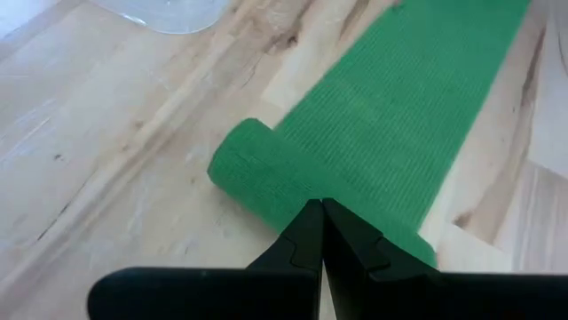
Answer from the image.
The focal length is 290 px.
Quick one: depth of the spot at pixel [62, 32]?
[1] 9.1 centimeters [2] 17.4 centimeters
2
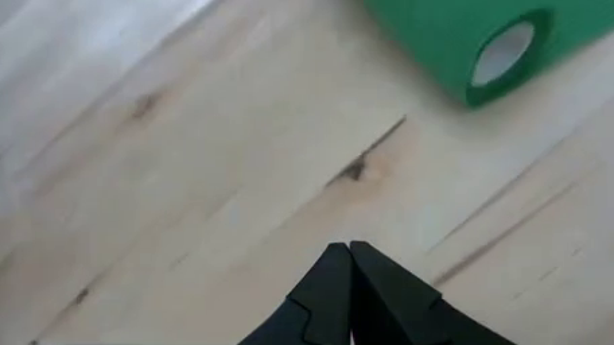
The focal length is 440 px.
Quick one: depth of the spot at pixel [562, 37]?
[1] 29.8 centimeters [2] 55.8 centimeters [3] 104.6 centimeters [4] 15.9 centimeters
4
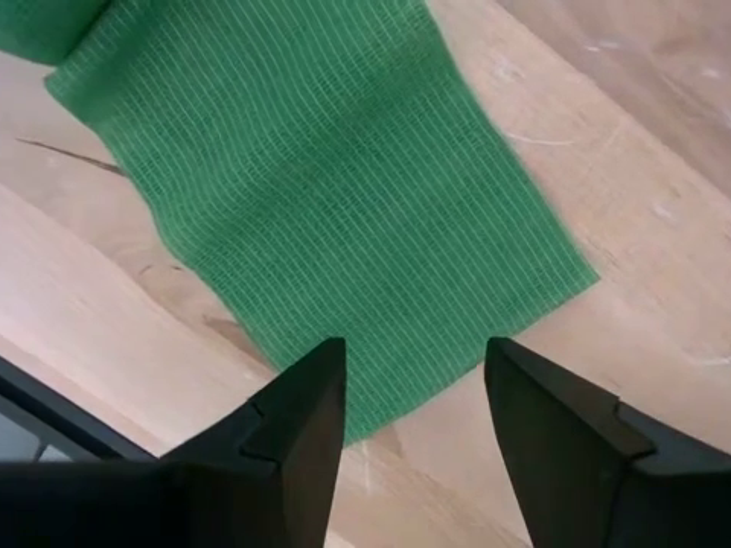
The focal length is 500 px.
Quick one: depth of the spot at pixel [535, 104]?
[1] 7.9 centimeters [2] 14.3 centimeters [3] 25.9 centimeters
2
